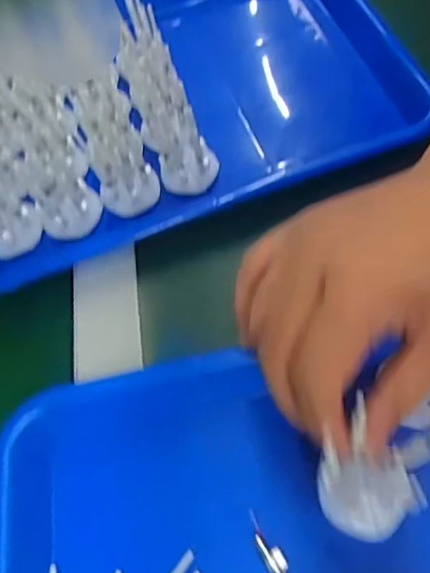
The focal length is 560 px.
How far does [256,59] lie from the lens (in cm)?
48.8

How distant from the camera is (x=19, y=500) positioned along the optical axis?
290 mm

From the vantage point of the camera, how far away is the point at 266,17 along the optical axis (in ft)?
1.52

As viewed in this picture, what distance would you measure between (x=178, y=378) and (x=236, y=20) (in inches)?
12.99

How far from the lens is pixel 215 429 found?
0.29 meters

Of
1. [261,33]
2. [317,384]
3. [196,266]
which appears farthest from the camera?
[261,33]

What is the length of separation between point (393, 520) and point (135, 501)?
0.12m

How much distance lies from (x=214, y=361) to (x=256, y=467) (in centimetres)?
5.6

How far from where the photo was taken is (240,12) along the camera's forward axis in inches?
18.30

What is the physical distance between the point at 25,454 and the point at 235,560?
4.47 inches

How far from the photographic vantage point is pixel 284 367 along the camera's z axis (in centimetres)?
23.8

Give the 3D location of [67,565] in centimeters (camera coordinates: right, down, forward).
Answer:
(-6.8, 13.1, 28.8)

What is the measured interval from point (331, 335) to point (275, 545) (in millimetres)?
117

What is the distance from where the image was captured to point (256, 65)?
1.610 feet

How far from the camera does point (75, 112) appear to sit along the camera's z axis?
0.41m

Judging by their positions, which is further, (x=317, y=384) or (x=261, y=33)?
(x=261, y=33)

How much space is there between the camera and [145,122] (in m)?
0.38

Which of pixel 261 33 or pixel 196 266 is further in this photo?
pixel 261 33

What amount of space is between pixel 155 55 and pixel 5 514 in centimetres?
30.4

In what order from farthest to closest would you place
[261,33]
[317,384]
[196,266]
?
[261,33] → [196,266] → [317,384]

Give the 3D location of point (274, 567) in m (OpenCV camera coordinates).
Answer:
(0.029, 0.128, 0.269)

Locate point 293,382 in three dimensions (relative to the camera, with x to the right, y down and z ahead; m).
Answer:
(0.034, 0.039, 0.236)
